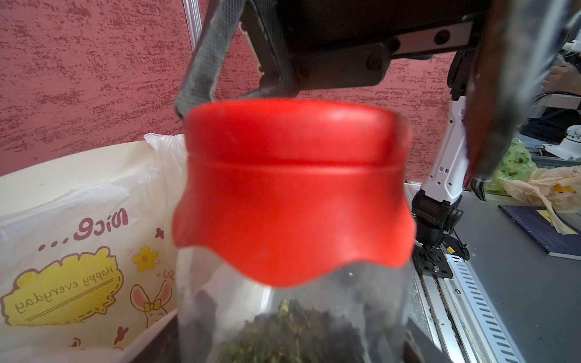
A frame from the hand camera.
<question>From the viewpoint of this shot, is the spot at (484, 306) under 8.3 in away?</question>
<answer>No</answer>
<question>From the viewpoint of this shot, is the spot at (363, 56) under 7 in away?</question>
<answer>Yes</answer>
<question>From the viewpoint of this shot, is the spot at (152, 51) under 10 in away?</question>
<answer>No</answer>
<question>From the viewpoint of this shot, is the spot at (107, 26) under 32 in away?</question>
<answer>Yes</answer>
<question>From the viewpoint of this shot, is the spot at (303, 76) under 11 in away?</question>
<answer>Yes</answer>
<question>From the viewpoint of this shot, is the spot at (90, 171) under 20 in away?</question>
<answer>Yes</answer>
